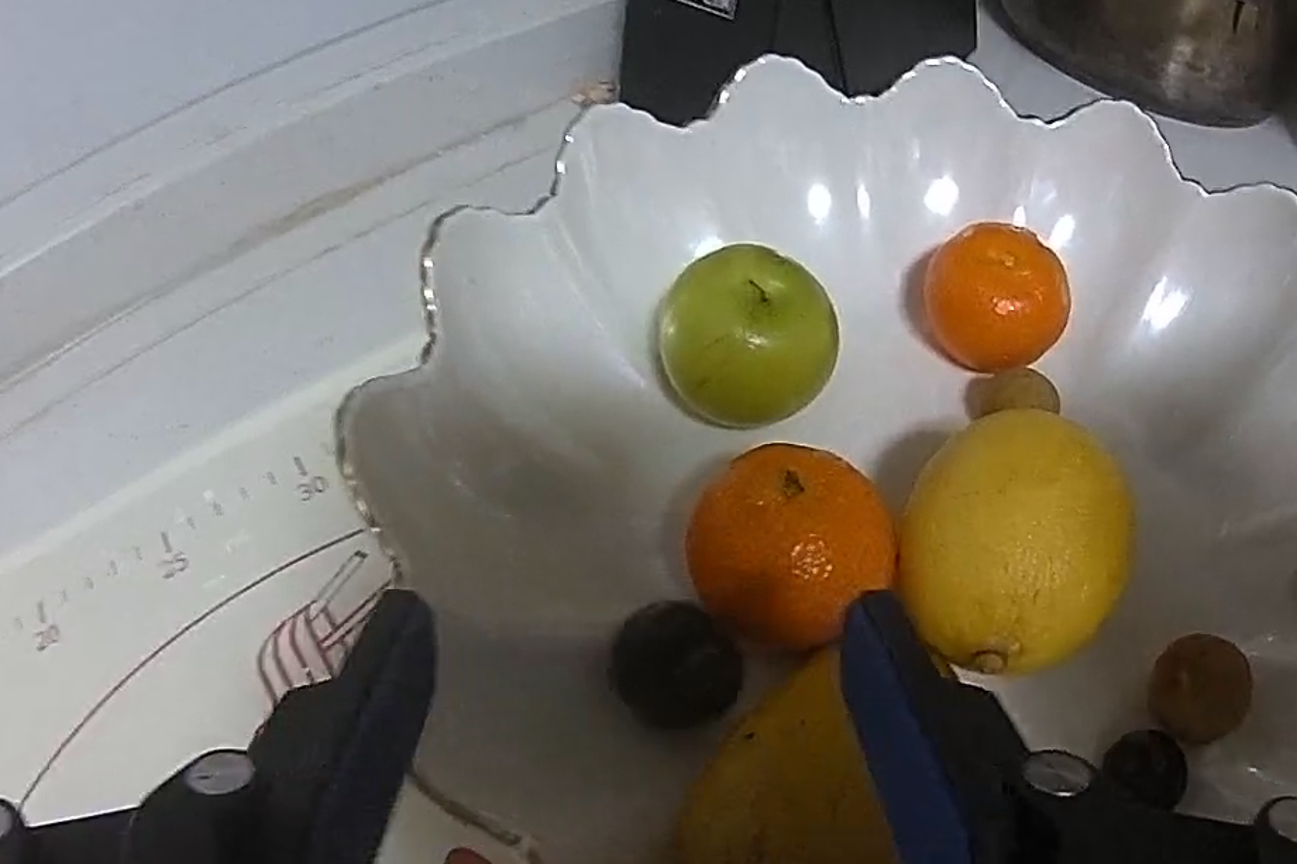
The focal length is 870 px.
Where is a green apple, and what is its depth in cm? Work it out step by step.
Position in the image: (747, 336)
Edge pixels: (661, 379), (827, 295)
Size in the image = sqrt((827 - 661)^2 + (379 - 295)^2) = 186 px
True size ≈ 4.9 cm
Depth = focal length * true size / size in the image = 870 * 4.9 / 186 = 22.9 cm
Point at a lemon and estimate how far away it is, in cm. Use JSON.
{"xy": [1018, 536], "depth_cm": 16.0}
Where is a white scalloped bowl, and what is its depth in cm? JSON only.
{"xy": [1283, 331], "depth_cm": 21.5}
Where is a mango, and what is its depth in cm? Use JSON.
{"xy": [776, 818], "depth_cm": 13.3}
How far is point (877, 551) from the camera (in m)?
0.180
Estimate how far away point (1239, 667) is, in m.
0.159
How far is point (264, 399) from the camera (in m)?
0.271
